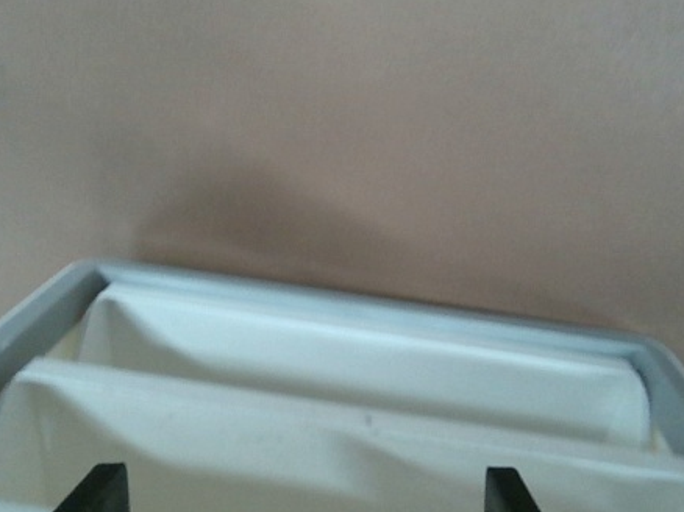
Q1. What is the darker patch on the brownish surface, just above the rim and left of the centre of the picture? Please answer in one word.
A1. Shadow

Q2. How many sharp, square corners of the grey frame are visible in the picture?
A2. None are visible, as the corners of the grey frame that can be seen are rounded.

Q3. Under 700mm from the camera, point (595, 322)? (yes/no)
A3. yes

Q4. Compute the depth of point (680, 50) in camera coordinates. (Unit: millimetres) Reply in plain English.
A4. 237mm.

Q5. Measured from the camera, is point (380, 219) farther than the stepped cream drawer fronts seen at (356, 437)? (yes/no)
A5. yes

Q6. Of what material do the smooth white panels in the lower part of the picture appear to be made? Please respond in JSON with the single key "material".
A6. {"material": "plastic"}

Q7. Report the depth value at point (302, 28). (Unit: millimetres) Reply in plain English.
A7. Depth: 254mm.

